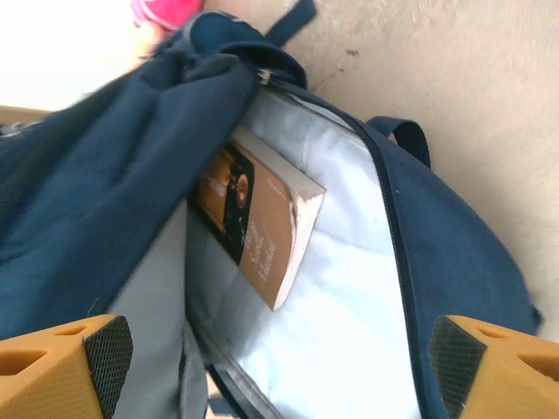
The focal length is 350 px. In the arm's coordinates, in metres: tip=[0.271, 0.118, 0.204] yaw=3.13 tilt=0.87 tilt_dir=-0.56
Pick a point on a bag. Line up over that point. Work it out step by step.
Bag: at (98, 178)
Where the gripper would land: (442, 265)
Error right in the image ≈ -0.126 m
Error up in the image ≈ 0.045 m
Image right, in the arm's axes = (cos(yaw), sin(yaw)) = (cos(3.13), sin(3.13)) = (-1.000, 0.012)
Image up, in the arm's axes = (-sin(yaw), cos(yaw)) = (-0.012, -1.000)
Move = error right · image right + error up · image up = -0.126 · (-1.000, 0.012) + 0.045 · (-0.012, -1.000) = (0.125, -0.047) m
New position = tip + move = (0.271, 0.118) + (0.125, -0.047) = (0.396, 0.071) m
Length of the move = √(0.125² + (-0.047)²) = 0.134 m
Already lined up (within 0.02 m)? 0.134 ≥ 0.02, so no
